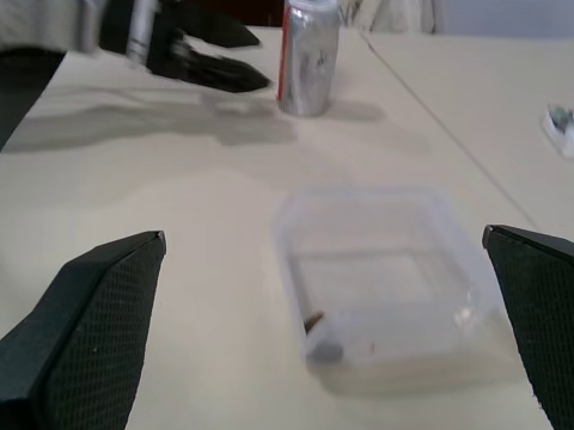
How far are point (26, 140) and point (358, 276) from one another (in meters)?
0.30

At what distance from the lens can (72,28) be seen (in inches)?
15.06

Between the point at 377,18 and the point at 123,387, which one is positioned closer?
the point at 123,387

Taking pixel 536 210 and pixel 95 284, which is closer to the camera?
pixel 95 284

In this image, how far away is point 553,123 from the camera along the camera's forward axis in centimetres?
47.0

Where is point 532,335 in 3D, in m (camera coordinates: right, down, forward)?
(0.044, 0.022, 0.084)

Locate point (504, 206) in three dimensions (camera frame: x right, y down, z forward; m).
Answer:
(0.175, -0.007, 0.379)

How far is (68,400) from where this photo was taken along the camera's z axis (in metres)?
0.06

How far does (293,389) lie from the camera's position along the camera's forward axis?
240 mm

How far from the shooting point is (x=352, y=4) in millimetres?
1267

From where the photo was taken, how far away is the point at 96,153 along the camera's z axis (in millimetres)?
389

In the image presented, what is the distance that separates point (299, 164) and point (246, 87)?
0.09m

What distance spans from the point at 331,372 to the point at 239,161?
205mm

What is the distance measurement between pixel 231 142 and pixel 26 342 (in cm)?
36.8

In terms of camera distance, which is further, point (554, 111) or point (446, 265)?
point (554, 111)

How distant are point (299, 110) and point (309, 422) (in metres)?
0.31

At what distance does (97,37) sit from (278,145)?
0.18 meters

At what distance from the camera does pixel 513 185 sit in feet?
1.32

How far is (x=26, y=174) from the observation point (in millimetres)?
362

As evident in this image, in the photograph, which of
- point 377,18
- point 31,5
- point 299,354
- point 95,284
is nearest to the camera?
point 95,284

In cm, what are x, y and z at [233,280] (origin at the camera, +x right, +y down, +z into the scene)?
(-3.3, 4.0, 29.3)

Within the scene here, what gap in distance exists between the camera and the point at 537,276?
84 mm

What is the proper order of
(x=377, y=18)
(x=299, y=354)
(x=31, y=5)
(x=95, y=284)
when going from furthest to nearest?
(x=377, y=18) → (x=31, y=5) → (x=299, y=354) → (x=95, y=284)
